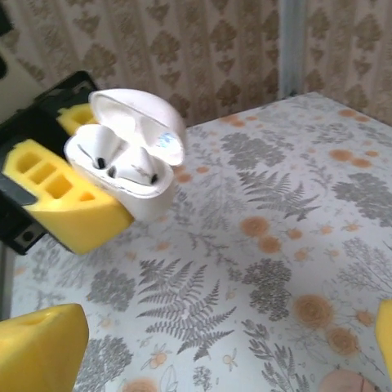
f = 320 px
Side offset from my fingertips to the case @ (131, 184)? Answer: left by 0.037 metres
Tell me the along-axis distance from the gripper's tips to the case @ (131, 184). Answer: about 0.042 metres
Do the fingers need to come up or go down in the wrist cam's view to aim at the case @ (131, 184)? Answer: up
